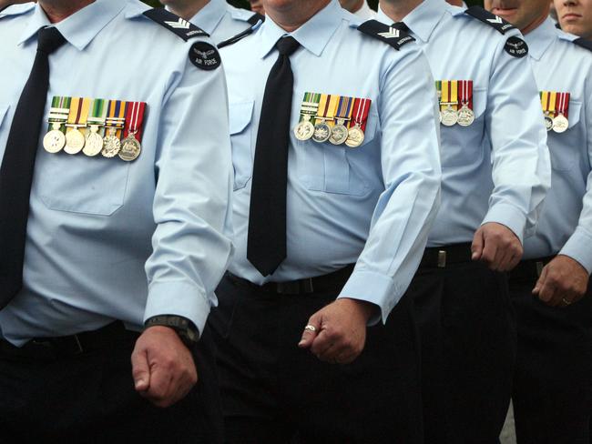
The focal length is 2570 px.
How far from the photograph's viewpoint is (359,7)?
44.0ft

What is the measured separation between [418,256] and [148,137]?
1418mm

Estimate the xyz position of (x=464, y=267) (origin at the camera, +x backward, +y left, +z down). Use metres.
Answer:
(-9.38, -0.61, 0.16)

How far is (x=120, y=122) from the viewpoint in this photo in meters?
6.16

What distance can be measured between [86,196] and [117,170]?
0.32ft

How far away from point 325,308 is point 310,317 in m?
0.60

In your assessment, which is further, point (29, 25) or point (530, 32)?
point (530, 32)

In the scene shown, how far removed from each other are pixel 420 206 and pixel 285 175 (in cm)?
68

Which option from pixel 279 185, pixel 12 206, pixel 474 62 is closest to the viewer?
pixel 12 206

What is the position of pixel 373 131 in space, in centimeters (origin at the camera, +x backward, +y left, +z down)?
(-783, -24, -28)

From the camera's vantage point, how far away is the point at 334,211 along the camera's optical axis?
25.5 ft

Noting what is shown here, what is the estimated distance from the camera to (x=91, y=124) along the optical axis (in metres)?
6.20

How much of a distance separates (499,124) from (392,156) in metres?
1.62

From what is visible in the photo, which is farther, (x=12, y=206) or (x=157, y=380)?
(x=12, y=206)

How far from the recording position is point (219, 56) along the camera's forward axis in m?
6.32

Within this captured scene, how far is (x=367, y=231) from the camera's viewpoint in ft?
25.7

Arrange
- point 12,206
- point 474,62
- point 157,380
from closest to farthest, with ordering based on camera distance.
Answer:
1. point 157,380
2. point 12,206
3. point 474,62

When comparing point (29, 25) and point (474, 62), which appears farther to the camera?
point (474, 62)

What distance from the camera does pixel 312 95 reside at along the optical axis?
8039 mm

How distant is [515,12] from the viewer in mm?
11016

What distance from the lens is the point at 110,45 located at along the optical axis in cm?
640

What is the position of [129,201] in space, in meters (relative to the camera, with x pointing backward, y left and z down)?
(-6.08, 0.39, -0.05)

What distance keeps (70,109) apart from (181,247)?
29.2 inches
